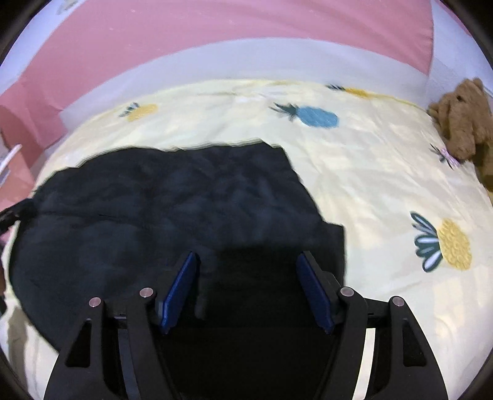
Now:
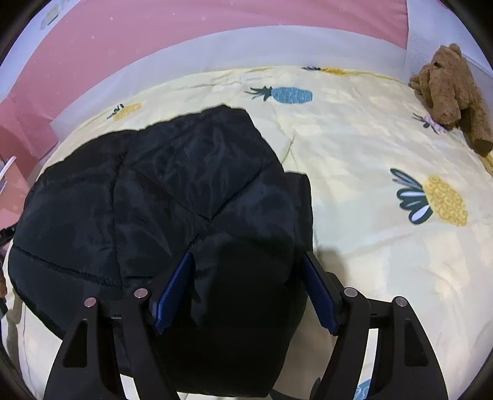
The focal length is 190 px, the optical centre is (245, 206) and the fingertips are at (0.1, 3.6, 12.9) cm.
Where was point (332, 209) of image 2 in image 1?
[358, 256]
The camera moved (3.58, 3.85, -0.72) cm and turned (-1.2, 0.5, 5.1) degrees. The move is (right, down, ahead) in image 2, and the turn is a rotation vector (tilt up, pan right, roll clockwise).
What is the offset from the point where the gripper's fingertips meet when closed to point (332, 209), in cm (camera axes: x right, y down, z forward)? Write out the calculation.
Same point in image 1: (358, 256)
Lens distortion: too large to triangulate
Depth ~ 19.3 cm
Right of the camera ~ 9.6 cm
Down from the camera ~ 0.3 cm
Offset = (right, down, depth) - fingertips = (9.6, 0.3, 19.3) - (0.1, 3.6, 12.9) = (9.5, -3.3, 6.4) cm
Between the fingers? no
